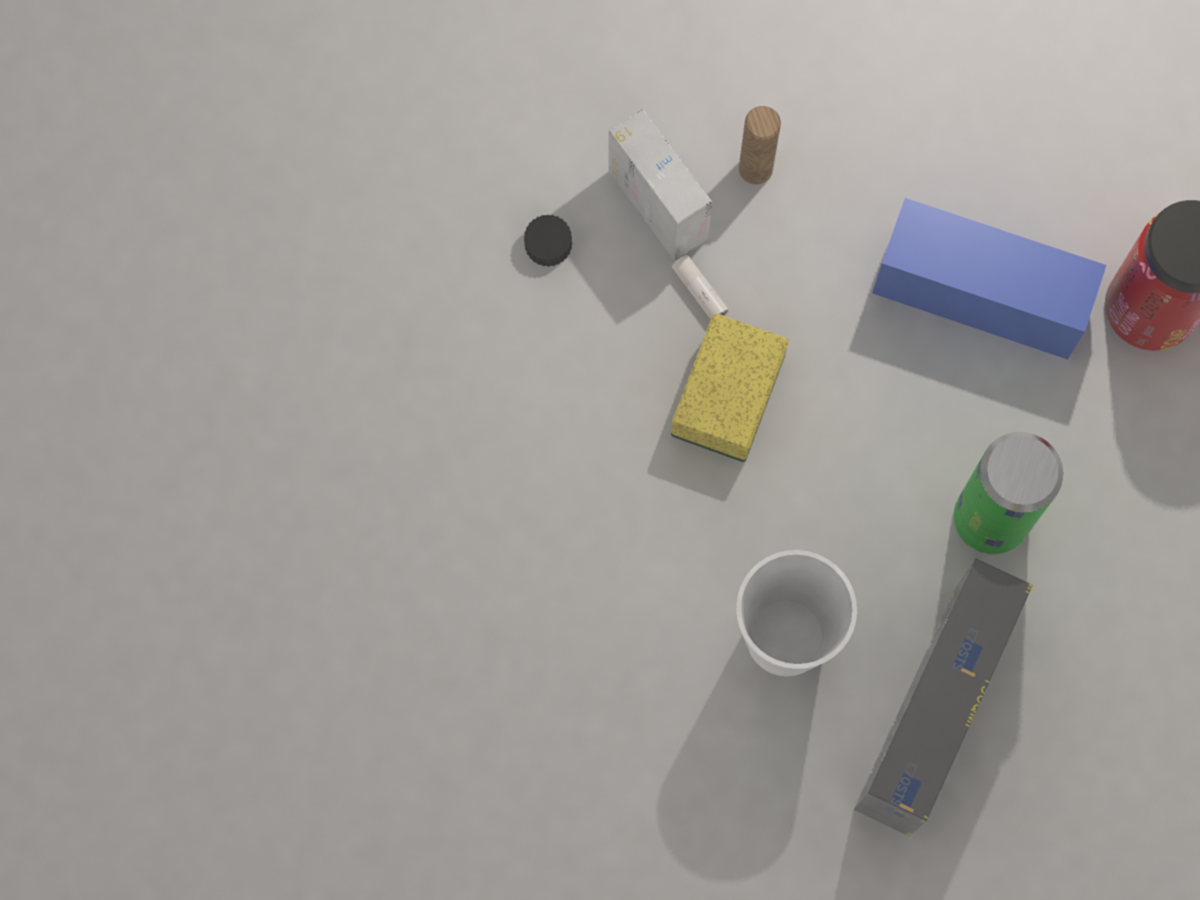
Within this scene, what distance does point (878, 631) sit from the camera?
1.639 metres

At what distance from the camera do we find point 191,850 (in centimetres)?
160.4

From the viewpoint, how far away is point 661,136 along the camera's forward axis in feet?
5.418

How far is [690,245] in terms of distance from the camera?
1698 millimetres

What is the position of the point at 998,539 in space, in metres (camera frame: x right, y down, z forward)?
(0.266, 0.060, 1.603)

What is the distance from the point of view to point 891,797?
151.5cm

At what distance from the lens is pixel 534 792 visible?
161.2 cm

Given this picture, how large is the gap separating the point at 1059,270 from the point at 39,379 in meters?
0.713

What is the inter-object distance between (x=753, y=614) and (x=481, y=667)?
7.41 inches

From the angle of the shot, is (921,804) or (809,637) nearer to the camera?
(921,804)

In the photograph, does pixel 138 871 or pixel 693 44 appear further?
pixel 693 44

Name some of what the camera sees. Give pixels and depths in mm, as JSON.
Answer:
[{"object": "cap", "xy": [548, 240], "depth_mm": 1697}, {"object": "can", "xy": [1008, 492], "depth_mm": 1526}]

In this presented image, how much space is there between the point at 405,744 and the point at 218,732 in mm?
127

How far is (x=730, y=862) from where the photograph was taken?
62.98 inches

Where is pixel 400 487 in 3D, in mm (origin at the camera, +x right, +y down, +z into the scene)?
(-138, 26, 1667)

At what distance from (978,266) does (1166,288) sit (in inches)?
5.16

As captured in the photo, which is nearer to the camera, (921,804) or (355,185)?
(921,804)

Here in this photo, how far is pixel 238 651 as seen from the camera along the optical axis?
1.638 meters
